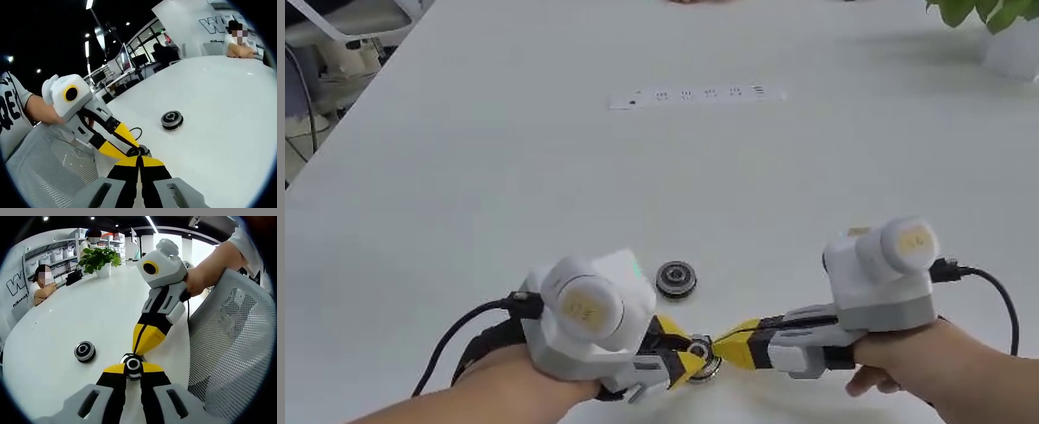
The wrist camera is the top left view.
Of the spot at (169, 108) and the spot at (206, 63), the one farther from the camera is the spot at (206, 63).
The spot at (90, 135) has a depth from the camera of 0.127 m.
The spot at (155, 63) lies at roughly 1.975 m from the camera.
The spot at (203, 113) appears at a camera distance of 0.154 m.
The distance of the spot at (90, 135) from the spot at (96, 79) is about 3.735 m.
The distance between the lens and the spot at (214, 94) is 0.177 m.
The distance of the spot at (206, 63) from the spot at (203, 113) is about 0.517 m.
